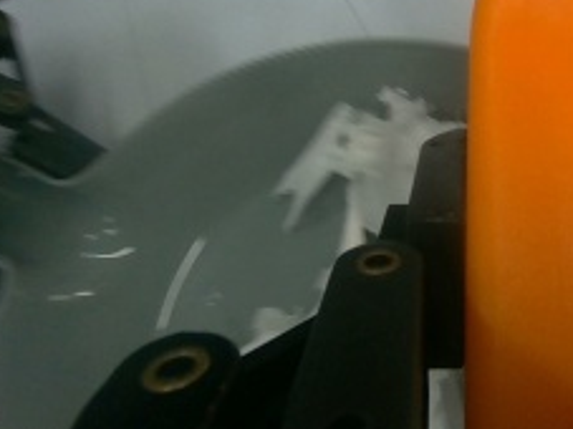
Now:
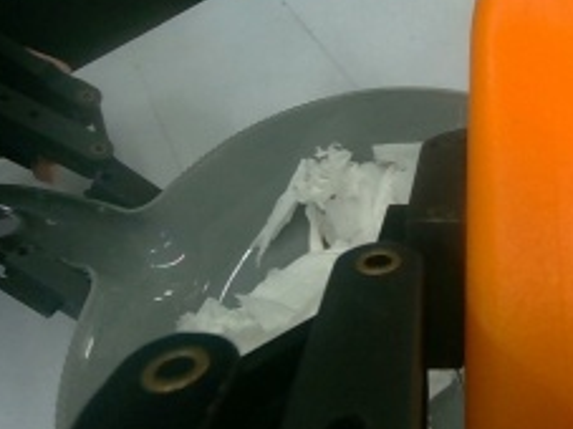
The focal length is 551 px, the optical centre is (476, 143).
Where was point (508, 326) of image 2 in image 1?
moved
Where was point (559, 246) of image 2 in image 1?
moved
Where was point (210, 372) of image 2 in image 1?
on the gripper
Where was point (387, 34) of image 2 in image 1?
out of view
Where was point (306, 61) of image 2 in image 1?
out of view
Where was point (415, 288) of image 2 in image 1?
on the gripper
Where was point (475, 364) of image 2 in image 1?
on the gripper
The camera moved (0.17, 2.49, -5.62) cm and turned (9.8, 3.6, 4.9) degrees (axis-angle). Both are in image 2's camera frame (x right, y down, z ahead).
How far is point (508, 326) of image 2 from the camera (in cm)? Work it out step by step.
In image 1: it moved, so can't triangulate
Depth: about 6.8 cm
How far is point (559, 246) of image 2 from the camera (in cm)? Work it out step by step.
In image 1: it moved, so can't triangulate
Depth: about 7.2 cm
